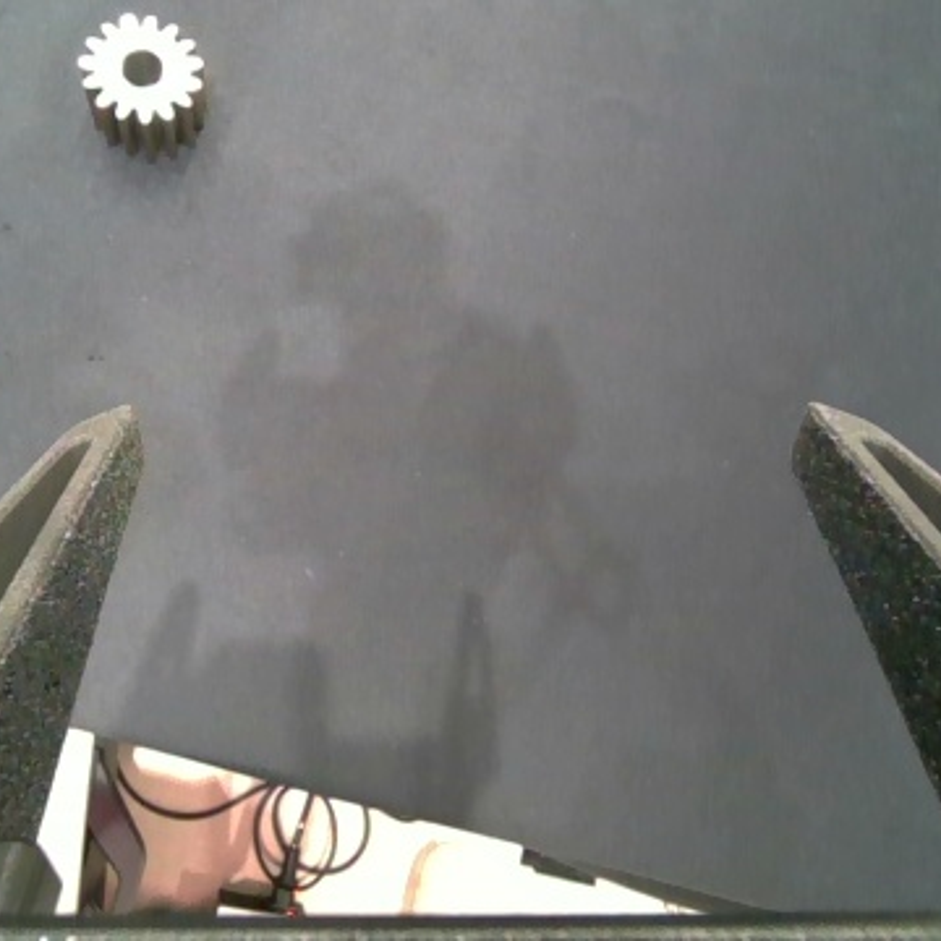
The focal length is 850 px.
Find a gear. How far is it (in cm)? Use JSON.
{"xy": [145, 69], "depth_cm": 30.6}
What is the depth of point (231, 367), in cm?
31.5
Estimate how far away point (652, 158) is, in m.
0.360
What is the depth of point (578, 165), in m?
0.353
